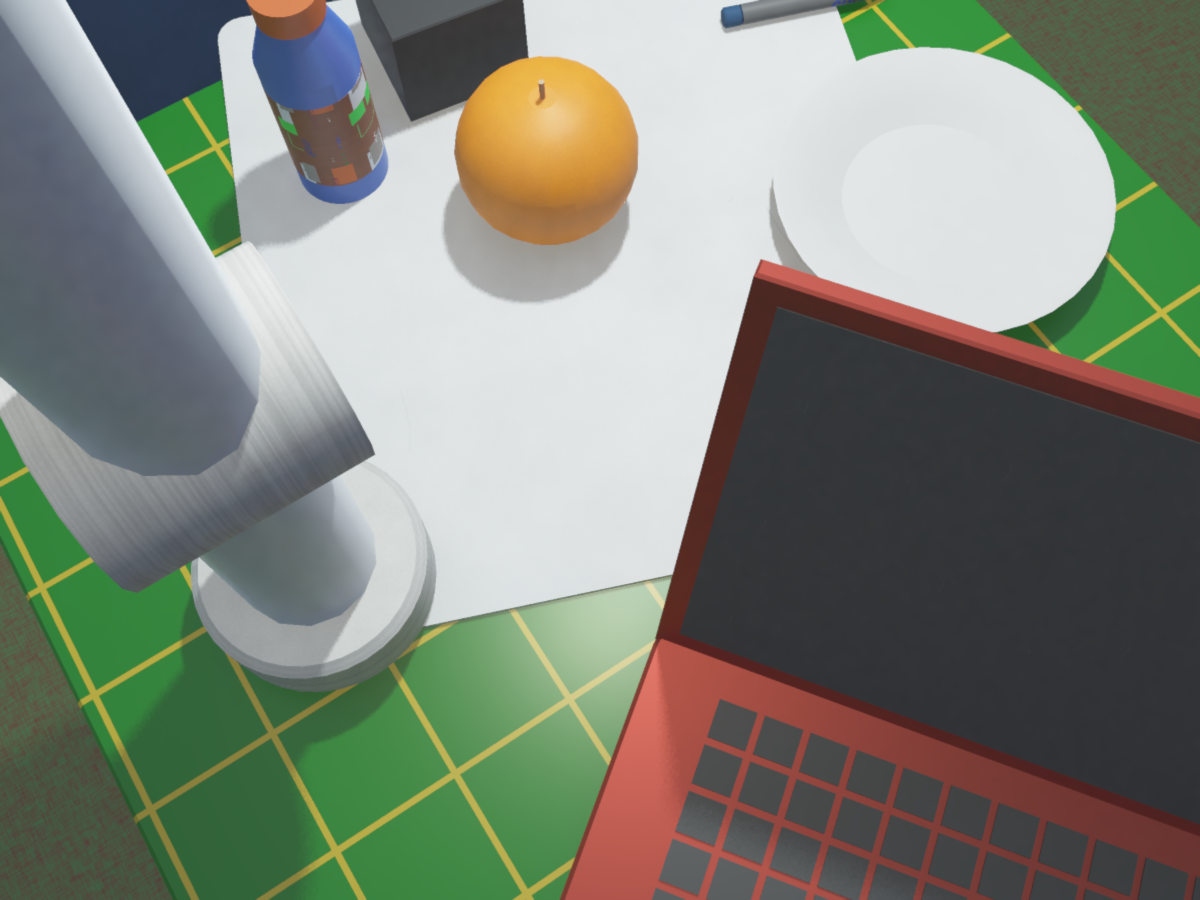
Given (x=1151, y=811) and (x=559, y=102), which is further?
(x=559, y=102)

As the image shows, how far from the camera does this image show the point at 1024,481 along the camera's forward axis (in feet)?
1.180

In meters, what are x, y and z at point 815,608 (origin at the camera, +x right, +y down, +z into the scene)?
(0.079, 0.058, 0.441)

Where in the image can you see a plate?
(946, 186)

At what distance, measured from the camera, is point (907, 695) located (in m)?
0.461

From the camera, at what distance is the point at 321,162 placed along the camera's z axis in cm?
55.3

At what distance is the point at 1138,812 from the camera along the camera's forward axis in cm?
46.5

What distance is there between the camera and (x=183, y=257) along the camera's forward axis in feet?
0.847

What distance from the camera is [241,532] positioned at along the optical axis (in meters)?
0.353

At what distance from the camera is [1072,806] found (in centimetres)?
46.7

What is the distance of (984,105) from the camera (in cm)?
59.0

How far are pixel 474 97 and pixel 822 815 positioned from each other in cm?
33.3

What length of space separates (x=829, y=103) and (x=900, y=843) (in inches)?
13.44

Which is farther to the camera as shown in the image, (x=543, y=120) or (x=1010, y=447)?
(x=543, y=120)

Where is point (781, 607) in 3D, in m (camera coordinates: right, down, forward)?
(0.067, 0.058, 0.448)

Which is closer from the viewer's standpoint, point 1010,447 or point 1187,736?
point 1010,447

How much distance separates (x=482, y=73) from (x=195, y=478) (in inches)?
13.30

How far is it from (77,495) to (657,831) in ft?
0.849
